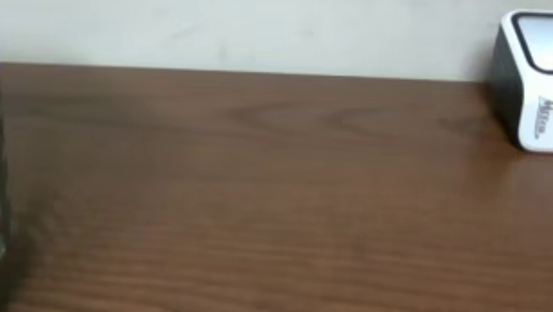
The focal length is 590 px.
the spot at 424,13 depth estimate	0.59 m.
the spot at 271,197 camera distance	0.43 m.
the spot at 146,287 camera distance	0.35 m.
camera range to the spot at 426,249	0.38 m.
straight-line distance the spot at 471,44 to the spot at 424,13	0.06 m.
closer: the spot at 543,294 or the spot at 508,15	The spot at 543,294.
